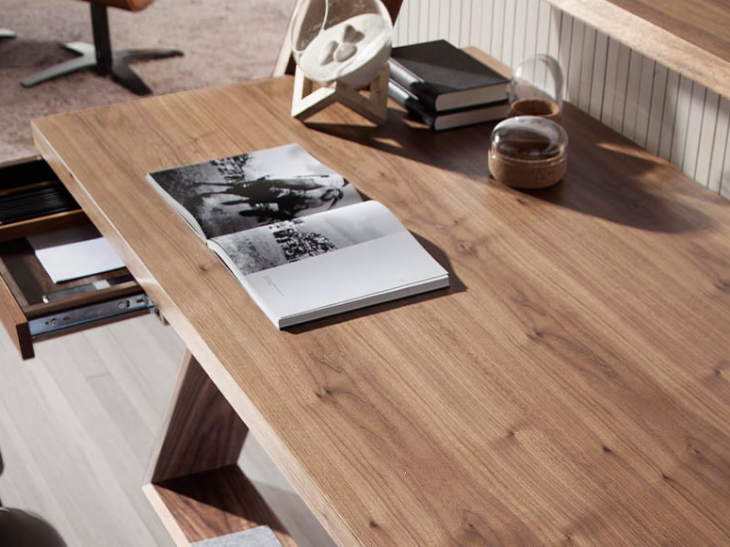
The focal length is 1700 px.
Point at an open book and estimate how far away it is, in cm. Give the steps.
Location: (299, 233)
Endpoints: (152, 173), (446, 286)
Apparent size = √((446 − 152)² + (286 − 173)²) = 315 px
Real size ≈ 49.9 cm
Depth = focal length × real size ÷ apparent size = 1700 × 49.9 ÷ 315 = 269.3 cm
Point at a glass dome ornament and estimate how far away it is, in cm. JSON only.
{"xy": [341, 51], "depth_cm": 311.2}
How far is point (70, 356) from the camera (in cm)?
381.0
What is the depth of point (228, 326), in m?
2.51
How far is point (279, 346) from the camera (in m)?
2.47
